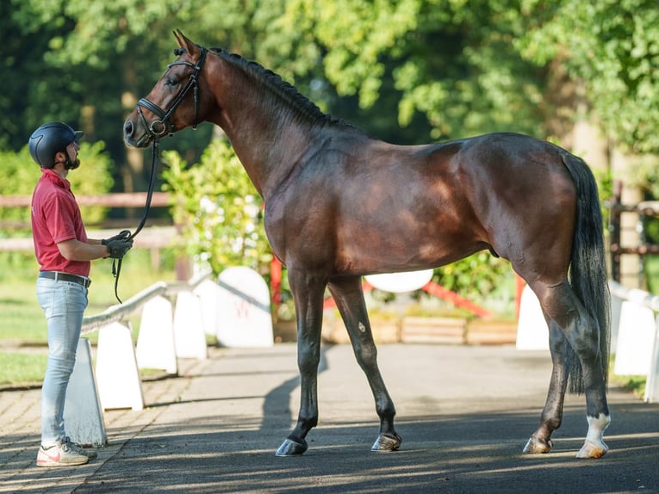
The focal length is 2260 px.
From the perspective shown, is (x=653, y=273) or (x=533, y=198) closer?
(x=533, y=198)

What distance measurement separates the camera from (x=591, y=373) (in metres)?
13.1

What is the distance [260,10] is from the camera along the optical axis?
68625 mm

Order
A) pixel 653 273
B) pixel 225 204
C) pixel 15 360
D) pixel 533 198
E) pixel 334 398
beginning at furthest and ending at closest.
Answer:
pixel 653 273 → pixel 225 204 → pixel 15 360 → pixel 334 398 → pixel 533 198

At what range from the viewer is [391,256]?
13711mm

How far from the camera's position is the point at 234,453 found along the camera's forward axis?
45.4 ft

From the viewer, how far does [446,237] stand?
1347 centimetres

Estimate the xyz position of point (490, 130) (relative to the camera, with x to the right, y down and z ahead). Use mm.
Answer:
(4411, -3196, 61813)

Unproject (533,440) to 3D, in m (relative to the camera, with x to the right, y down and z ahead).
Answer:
(1.21, 1.15, 13.41)

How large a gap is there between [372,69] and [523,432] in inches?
1587

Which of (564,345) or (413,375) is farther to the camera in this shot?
(413,375)

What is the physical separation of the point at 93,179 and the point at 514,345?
35572 mm

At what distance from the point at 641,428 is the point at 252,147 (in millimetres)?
3393

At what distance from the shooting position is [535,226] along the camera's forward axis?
12946mm

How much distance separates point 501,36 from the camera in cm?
5644

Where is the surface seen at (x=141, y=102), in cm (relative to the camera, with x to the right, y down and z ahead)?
(-121, -93, 1460)

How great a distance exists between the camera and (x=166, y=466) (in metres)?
12.9

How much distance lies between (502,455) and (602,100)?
25964mm

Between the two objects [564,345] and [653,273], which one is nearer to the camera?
[564,345]

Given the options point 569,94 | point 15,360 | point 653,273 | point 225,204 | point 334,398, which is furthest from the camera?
point 653,273

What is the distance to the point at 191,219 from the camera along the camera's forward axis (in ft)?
104

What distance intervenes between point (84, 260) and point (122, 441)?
2026 millimetres

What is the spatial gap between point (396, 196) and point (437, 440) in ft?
7.48
